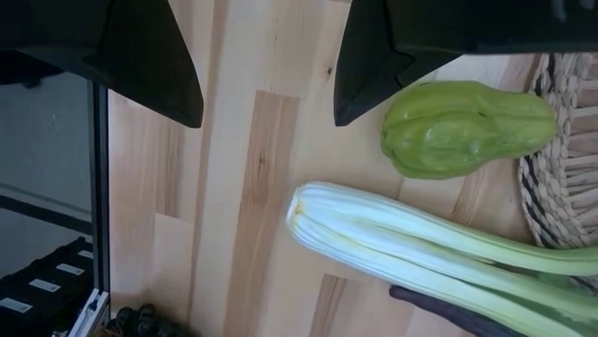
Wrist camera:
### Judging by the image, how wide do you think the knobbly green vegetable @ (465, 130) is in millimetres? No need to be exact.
57mm

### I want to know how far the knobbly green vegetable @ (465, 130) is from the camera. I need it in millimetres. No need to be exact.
173mm

